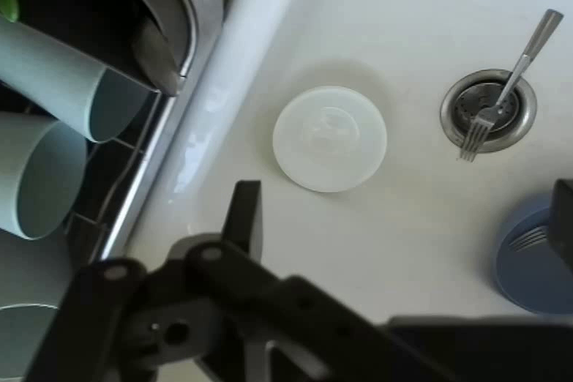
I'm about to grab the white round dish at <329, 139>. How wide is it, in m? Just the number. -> 0.14
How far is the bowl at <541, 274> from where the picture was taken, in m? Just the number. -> 0.70
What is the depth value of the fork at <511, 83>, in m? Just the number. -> 0.64
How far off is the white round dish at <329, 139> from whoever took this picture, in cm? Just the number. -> 65
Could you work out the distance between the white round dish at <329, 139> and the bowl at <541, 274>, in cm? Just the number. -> 33
